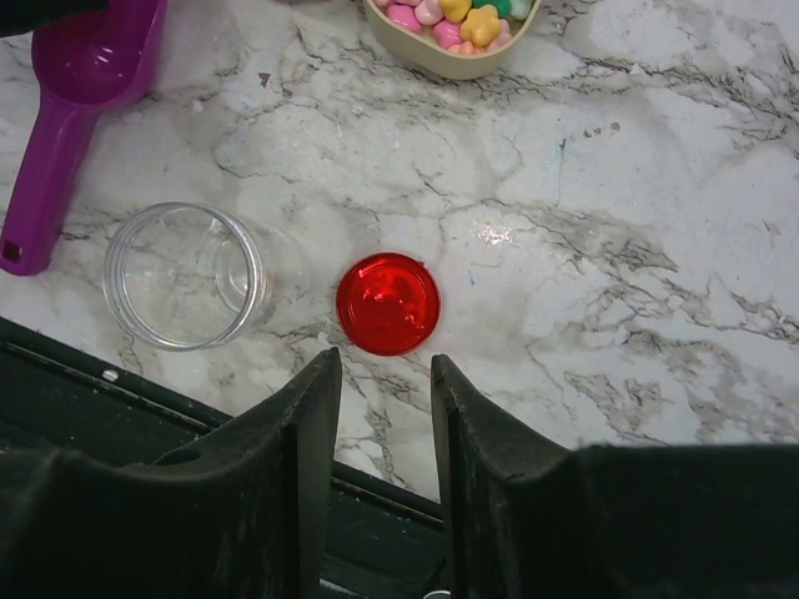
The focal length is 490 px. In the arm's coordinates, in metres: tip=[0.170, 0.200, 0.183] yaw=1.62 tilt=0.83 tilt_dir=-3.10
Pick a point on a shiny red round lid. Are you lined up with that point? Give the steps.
Shiny red round lid: pixel (387, 296)
Where the gripper would land if lowered vertically: (396, 324)
Gap right in the image ≈ -0.005 m
Gap up in the image ≈ 0.017 m
Image right, in the arm's axes = (cos(yaw), sin(yaw)) = (cos(1.62), sin(1.62)) = (-0.049, 0.999)
Image up, in the arm's axes = (-sin(yaw), cos(yaw)) = (-0.999, -0.049)
Move = gap right × image right + gap up × image up = -0.005 × (-0.049, 0.999) + 0.017 × (-0.999, -0.049) = (-0.017, -0.006) m
Goal = tip + move = (0.170, 0.200) + (-0.017, -0.006) = (0.153, 0.194) m
Length of the move = √((-0.017)² + (-0.006)²) = 0.018 m
Lined up (within 0.02 m)? 0.018 < 0.02, so yes
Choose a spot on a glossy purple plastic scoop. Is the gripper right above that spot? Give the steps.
Glossy purple plastic scoop: pixel (95, 59)
Where the gripper would land if lowered vertically: (396, 324)
Gap right in the image ≈ -0.174 m
Gap up in the image ≈ 0.163 m
Image right, in the arm's axes = (cos(yaw), sin(yaw)) = (cos(1.62), sin(1.62)) = (-0.049, 0.999)
Image up, in the arm's axes = (-sin(yaw), cos(yaw)) = (-0.999, -0.049)
Move = gap right × image right + gap up × image up = -0.174 × (-0.049, 0.999) + 0.163 × (-0.999, -0.049) = (-0.154, -0.182) m
Goal = tip + move = (0.170, 0.200) + (-0.154, -0.182) = (0.016, 0.018) m
Length of the move = √((-0.154)² + (-0.182)²) = 0.238 m
Lined up (within 0.02 m)? 0.238 ≥ 0.02, so no
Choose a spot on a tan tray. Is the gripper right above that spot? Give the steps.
Tan tray: pixel (420, 50)
Where the gripper would land if lowered vertically: (396, 324)
Gap right in the image ≈ 0.018 m
Gap up in the image ≈ 0.156 m
Image right, in the arm's axes = (cos(yaw), sin(yaw)) = (cos(1.62), sin(1.62)) = (-0.049, 0.999)
Image up, in the arm's axes = (-sin(yaw), cos(yaw)) = (-0.999, -0.049)
Move = gap right × image right + gap up × image up = 0.018 × (-0.049, 0.999) + 0.156 × (-0.999, -0.049) = (-0.157, 0.010) m
Goal = tip + move = (0.170, 0.200) + (-0.157, 0.010) = (0.013, 0.210) m
Length of the move = √((-0.157)² + 0.010²) = 0.157 m
Lined up (within 0.02 m)? 0.157 ≥ 0.02, so no
